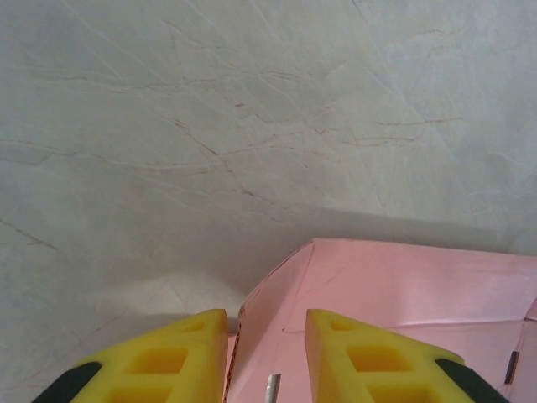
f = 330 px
Input: Need to know: does aligning with the card at column 403, row 285 require a leftward move of the jaws?
Output: no
Input: Estimate how far from the lens the card at column 403, row 285 is. Roughly is fine. Tell me briefly.
Output: About 144 mm.
